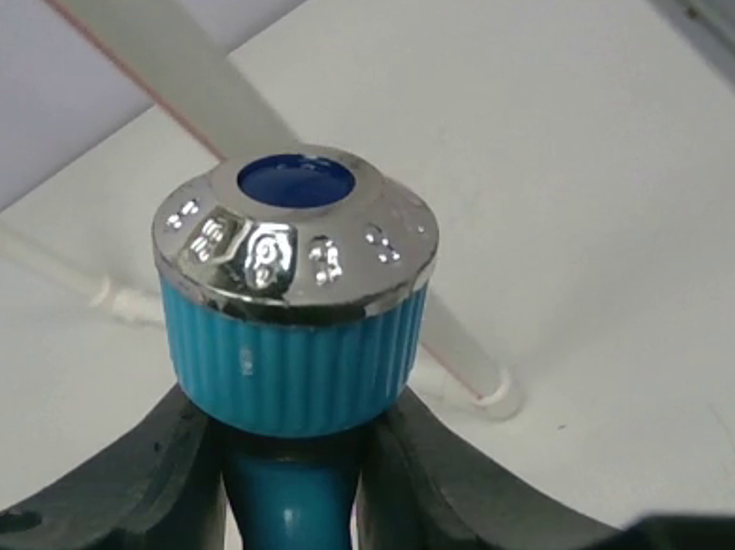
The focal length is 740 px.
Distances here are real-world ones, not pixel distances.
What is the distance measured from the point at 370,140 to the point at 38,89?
34.8cm

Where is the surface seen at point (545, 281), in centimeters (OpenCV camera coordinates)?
(12.8, 0.5, 54.7)

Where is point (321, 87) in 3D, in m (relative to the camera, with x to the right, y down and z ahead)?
(-0.046, -0.182, 0.719)

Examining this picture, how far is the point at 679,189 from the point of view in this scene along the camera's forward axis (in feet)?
1.764

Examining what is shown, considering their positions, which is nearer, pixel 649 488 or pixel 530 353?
pixel 649 488

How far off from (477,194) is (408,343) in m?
0.502

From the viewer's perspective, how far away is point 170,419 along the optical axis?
109 millimetres

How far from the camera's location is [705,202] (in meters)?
0.526

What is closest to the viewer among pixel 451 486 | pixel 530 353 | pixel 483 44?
pixel 451 486

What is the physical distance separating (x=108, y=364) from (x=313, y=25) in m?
0.400

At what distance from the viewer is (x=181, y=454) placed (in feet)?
0.309

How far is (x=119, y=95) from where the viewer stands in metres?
0.766

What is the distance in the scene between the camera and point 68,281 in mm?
683

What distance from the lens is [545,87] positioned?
616mm

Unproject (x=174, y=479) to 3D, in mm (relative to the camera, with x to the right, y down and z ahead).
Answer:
(-23, 25, 86)

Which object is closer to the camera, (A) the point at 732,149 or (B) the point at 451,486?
(B) the point at 451,486

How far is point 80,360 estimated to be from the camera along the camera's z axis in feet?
2.300

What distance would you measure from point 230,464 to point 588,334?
0.441 metres

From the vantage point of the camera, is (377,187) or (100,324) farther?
(100,324)

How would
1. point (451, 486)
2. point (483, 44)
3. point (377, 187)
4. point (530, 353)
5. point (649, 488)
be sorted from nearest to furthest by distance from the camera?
point (451, 486)
point (377, 187)
point (649, 488)
point (530, 353)
point (483, 44)

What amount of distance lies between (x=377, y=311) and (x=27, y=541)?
0.051m

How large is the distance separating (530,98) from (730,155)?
15.7 cm

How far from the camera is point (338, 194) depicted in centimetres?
11.2
